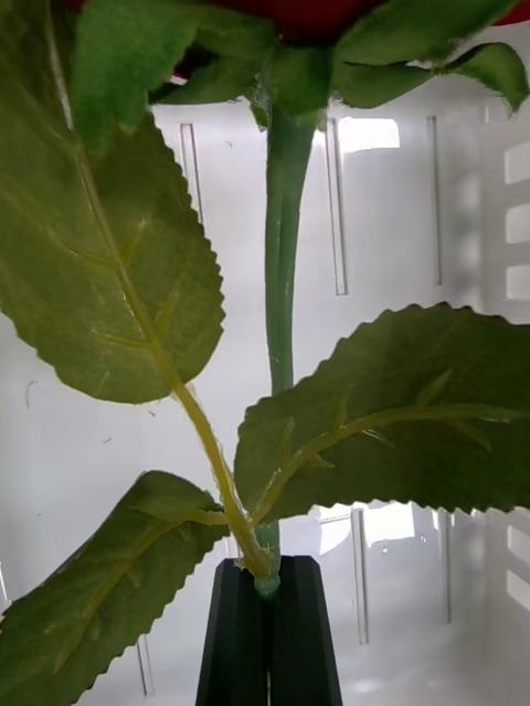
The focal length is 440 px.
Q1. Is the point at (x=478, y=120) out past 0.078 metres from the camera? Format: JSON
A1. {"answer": true}

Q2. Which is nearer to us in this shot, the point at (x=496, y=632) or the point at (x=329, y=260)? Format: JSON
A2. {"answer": "point at (x=329, y=260)"}

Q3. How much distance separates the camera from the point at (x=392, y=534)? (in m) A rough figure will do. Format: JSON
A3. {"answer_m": 0.21}

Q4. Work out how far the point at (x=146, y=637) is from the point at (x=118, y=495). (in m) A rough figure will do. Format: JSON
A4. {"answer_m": 0.07}

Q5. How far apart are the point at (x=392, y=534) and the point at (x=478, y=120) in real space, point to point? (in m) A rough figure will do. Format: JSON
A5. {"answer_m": 0.19}

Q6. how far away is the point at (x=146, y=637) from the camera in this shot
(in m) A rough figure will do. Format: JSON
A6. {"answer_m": 0.20}

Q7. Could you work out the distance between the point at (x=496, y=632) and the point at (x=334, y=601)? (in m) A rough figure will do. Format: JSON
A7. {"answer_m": 0.09}

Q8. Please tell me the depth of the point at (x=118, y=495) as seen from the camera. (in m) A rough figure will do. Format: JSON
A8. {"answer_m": 0.18}

